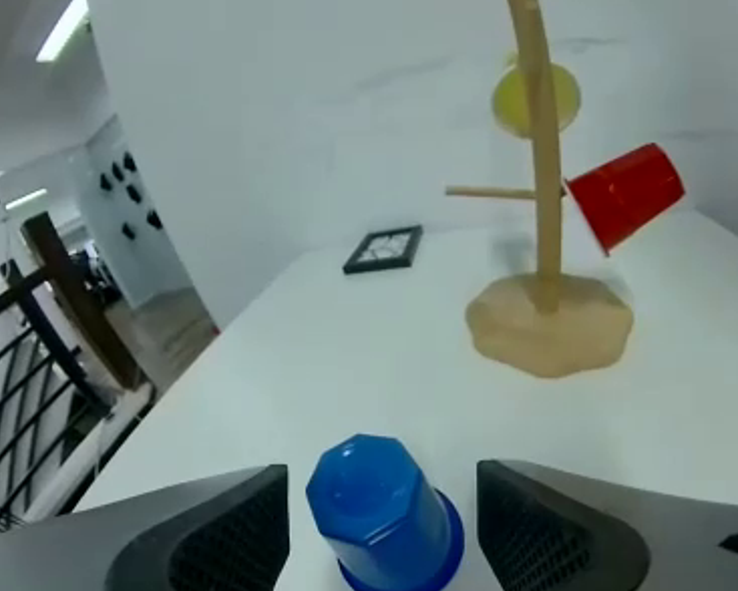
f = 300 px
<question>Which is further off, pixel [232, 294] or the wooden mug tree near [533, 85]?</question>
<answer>pixel [232, 294]</answer>
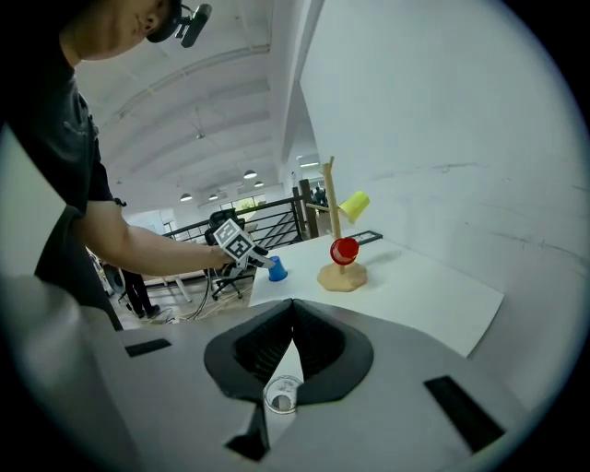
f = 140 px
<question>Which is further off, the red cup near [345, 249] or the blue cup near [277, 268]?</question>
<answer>the blue cup</answer>
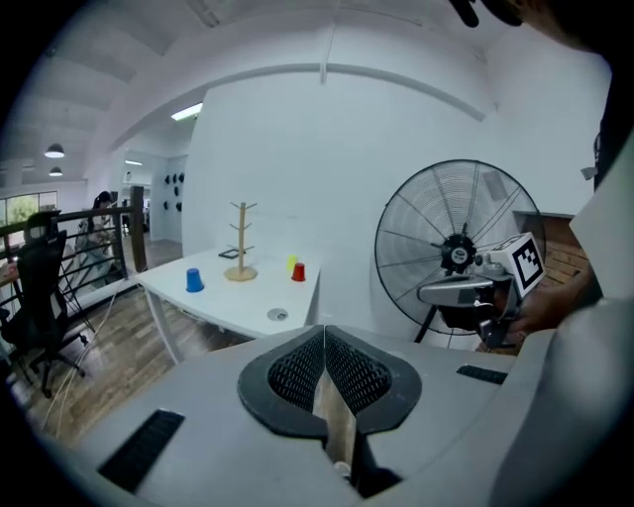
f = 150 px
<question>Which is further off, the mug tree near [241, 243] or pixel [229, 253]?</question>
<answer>pixel [229, 253]</answer>
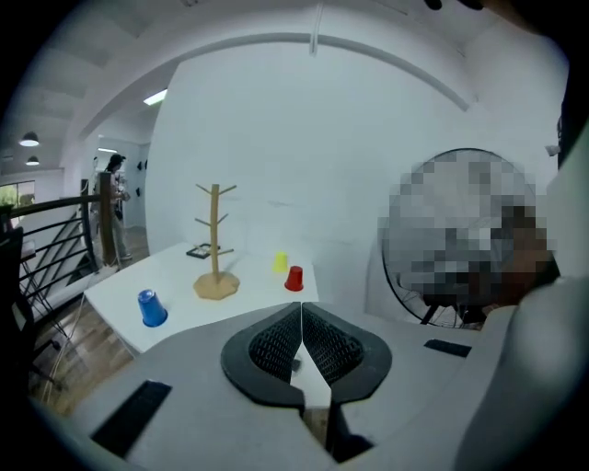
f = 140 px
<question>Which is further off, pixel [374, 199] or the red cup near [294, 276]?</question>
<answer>pixel [374, 199]</answer>
